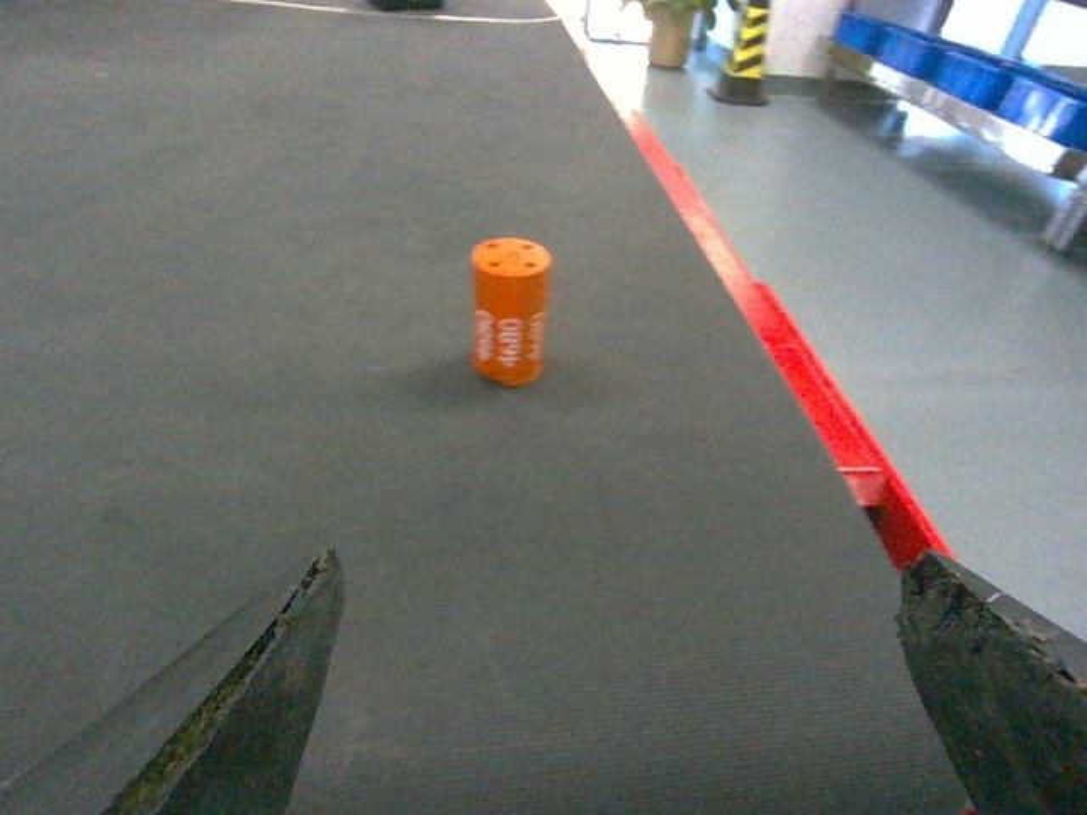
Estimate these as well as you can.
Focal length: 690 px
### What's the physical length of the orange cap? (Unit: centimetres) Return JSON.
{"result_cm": 9}

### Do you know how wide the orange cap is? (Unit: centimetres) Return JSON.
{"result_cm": 4}

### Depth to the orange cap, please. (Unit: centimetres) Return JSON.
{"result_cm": 40}

